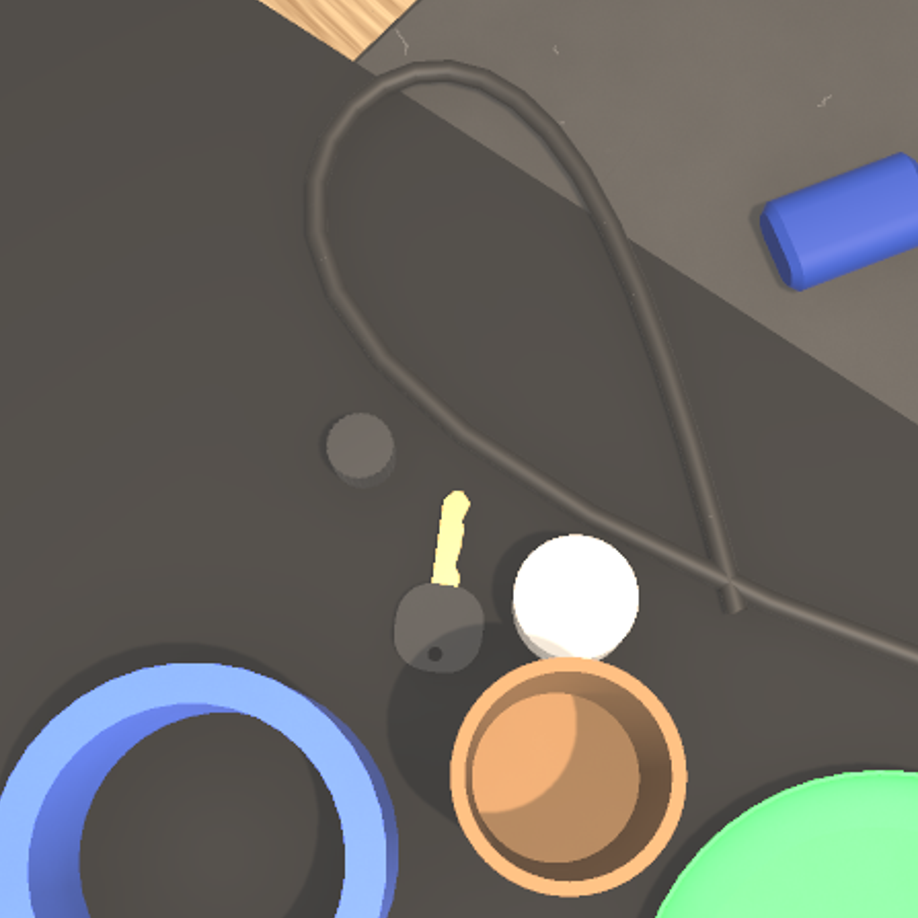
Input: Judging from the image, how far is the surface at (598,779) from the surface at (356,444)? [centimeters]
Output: approximately 11.2 cm
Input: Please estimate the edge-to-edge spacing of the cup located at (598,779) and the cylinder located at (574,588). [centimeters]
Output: approximately 0.4 cm
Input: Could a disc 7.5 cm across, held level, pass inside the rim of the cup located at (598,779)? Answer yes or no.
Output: no
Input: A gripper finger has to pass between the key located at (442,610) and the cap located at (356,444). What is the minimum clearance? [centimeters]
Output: approximately 1.7 cm
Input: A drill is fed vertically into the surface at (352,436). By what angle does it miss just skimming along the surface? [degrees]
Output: approximately 90 degrees
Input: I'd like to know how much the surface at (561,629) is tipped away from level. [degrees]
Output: approximately 0 degrees
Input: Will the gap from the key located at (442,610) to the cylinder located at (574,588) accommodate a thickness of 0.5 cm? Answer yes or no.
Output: yes
